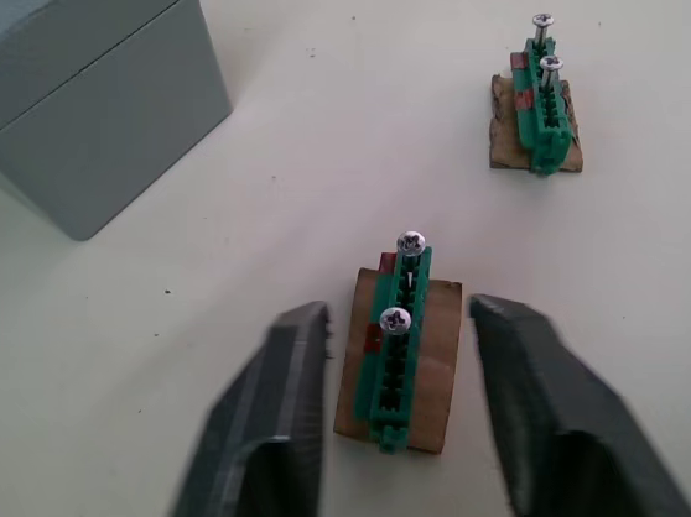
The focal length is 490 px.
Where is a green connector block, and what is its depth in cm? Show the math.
Position in the image: (543, 118)
Edges: (517, 111), (564, 101)
Span in pixels = √((564 - 517)² + (111 - 101)²) = 48 px
Real span ≈ 1.4 cm
Depth = focal length × real span / span in pixels = 490 × 1.4 / 48 = 14.3 cm
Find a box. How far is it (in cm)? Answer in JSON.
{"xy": [94, 93], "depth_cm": 12.3}
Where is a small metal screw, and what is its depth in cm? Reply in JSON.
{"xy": [394, 320], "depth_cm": 10.2}
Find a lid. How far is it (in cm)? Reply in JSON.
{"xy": [27, 43], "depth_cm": 10.5}
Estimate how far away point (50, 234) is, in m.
0.141
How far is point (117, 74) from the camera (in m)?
0.125
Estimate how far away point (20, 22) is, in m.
0.102
